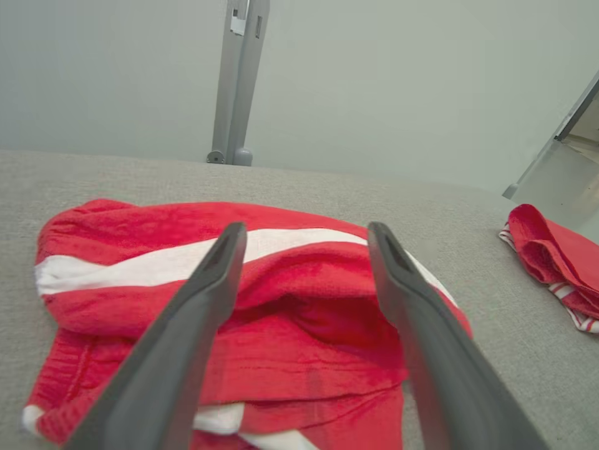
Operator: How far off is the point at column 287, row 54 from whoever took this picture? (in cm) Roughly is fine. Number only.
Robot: 56
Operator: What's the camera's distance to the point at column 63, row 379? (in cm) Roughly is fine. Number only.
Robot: 13
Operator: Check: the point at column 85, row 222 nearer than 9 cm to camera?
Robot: no
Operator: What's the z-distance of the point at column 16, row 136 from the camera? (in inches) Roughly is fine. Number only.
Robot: 19
